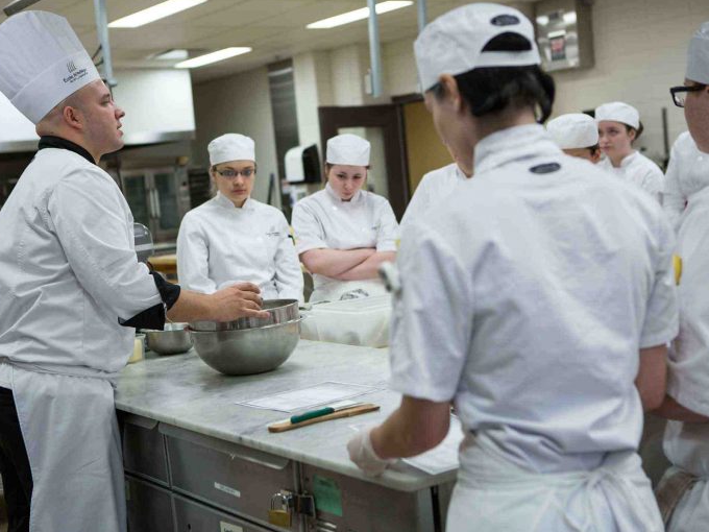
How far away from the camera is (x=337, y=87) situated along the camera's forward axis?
34.0 feet

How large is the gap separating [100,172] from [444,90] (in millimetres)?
1183

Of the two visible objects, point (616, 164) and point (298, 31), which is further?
point (298, 31)

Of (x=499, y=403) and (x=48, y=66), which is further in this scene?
(x=48, y=66)

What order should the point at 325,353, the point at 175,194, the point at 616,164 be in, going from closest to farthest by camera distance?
1. the point at 325,353
2. the point at 616,164
3. the point at 175,194

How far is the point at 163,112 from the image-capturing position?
9869 mm

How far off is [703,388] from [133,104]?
8920mm

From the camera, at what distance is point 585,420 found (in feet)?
4.07

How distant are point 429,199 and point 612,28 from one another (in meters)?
5.20

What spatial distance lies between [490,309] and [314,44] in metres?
8.95

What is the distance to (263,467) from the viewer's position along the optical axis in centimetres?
194

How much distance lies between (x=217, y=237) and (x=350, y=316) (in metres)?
1.35

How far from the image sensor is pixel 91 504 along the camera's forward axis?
2.27 metres

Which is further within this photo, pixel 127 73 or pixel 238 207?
pixel 127 73

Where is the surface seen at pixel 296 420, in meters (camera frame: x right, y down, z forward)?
(-0.12, 0.33, 1.92)

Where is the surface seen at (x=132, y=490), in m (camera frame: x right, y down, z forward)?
(-0.62, 0.63, 2.53)

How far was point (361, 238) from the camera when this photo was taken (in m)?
4.43

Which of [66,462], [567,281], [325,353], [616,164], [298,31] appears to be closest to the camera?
[567,281]

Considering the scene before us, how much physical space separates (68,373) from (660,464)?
4.64 ft

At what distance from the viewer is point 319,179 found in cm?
996

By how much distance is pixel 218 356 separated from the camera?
8.16ft

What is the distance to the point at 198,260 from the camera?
3.98 meters

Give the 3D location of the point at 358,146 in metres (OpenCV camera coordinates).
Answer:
(0.02, -0.58, 4.40)
